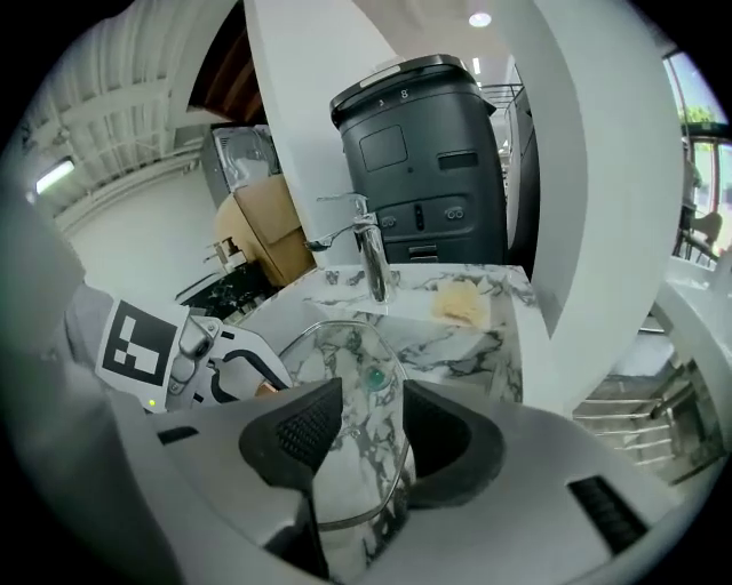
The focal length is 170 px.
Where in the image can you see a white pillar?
[596,205]

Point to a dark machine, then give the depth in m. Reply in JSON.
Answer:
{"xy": [423, 147], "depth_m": 0.431}

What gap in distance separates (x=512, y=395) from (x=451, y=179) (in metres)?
0.580

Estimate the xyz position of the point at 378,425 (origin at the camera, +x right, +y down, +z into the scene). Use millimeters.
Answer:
(12, 209, 241)

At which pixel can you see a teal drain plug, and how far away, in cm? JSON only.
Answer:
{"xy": [373, 375], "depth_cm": 33.3}

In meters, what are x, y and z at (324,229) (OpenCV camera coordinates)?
(-0.217, -0.316, 0.768)

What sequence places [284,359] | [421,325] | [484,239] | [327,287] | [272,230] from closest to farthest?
[421,325], [284,359], [327,287], [484,239], [272,230]

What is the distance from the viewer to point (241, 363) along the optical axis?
28.3cm

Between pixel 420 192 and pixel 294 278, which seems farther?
pixel 294 278

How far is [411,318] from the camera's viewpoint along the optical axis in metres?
0.256

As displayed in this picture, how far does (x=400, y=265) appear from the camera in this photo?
334 mm

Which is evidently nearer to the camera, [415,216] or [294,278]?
[415,216]

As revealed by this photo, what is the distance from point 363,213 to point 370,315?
0.552 ft

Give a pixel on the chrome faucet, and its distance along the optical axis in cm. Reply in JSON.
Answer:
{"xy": [366, 257], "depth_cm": 27.1}

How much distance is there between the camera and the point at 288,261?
0.777 metres

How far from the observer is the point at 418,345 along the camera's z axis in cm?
27.9

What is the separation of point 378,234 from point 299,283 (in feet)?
0.779

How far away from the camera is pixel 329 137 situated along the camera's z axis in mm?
710

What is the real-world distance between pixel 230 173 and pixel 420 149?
5.117 ft

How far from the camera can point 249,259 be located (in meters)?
0.750

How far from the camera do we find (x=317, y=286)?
43.5 cm
